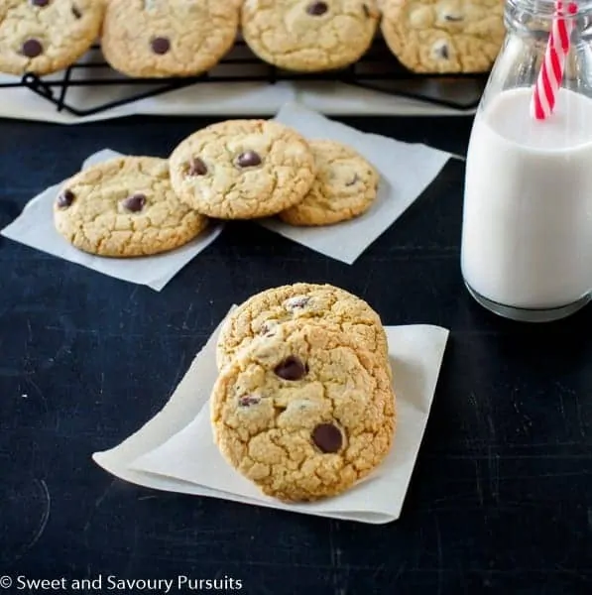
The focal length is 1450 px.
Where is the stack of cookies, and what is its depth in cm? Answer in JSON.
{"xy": [211, 188], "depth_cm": 70.7}
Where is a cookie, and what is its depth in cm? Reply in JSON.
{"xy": [303, 413], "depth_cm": 58.3}
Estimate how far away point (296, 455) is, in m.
0.58
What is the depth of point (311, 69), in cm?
79.0
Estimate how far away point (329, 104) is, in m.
0.80
